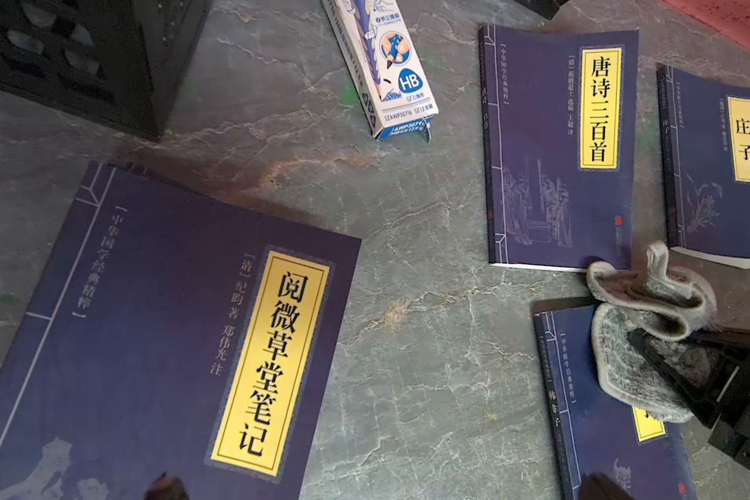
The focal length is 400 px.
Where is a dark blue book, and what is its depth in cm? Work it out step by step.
Location: (719, 158)
Endpoints: (716, 82), (728, 264)
Span in the image = sqrt((728 - 716)**2 + (264 - 82)**2) = 182 px
Real span ~ 19.0 cm
Depth = focal length * real span / span in the image = 400 * 19.0 / 182 = 41.8 cm
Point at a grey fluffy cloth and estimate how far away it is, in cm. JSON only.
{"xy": [660, 297], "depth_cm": 29.8}
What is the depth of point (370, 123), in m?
0.27
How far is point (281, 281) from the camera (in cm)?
18.6
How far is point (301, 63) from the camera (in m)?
0.26
